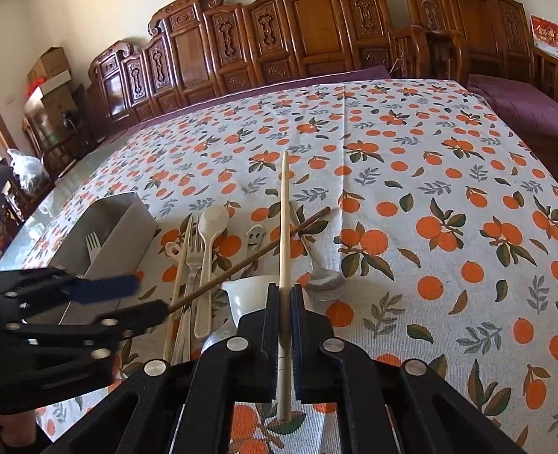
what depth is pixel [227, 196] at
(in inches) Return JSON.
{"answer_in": 12.8}
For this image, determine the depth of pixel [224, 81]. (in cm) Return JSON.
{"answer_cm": 124.0}
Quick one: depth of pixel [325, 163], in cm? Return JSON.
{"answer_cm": 32.2}
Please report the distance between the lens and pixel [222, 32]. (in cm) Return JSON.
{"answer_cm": 108.8}
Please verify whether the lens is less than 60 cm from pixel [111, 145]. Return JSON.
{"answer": false}
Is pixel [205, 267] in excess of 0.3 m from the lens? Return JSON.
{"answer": false}
